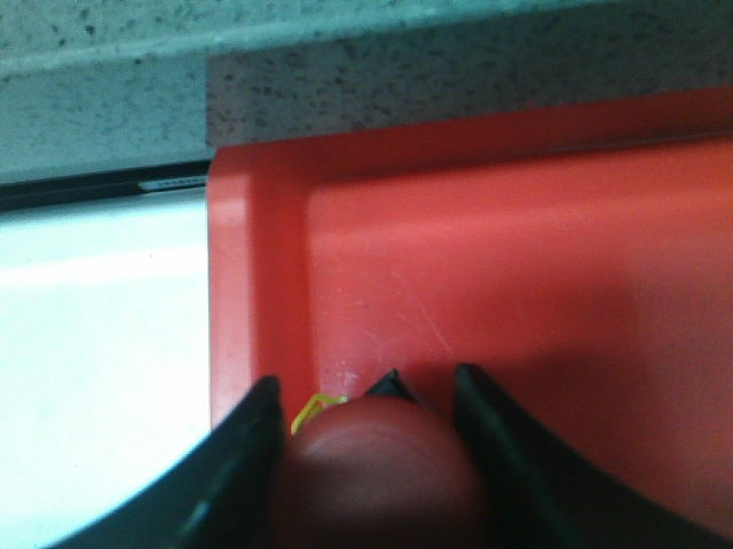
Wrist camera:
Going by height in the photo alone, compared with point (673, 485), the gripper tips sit higher.
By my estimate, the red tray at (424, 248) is 18.4 cm from the camera.
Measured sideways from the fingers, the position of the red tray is 1.6 cm to the right.
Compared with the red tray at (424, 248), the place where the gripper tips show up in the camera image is lower.
